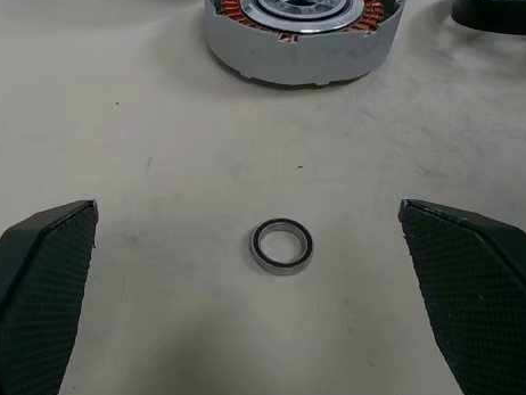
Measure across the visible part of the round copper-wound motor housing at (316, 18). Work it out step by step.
True span: about 8.6 cm
Edges: (205, 13), (399, 22)
Apparent span = sqrt((399 - 205)^2 + (22 - 13)^2) = 194 px
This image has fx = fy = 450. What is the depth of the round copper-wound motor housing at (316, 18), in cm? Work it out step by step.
Distance = focal length * true span / apparent span = 450 * 8.6 / 194 = 19.9 cm
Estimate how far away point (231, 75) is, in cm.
21.2
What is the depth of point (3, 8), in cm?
26.1
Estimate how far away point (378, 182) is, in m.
0.164
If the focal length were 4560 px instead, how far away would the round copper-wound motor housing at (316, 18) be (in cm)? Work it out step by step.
Distance = focal length * true span / apparent span = 4560 * 8.6 / 194 = 202.1 cm
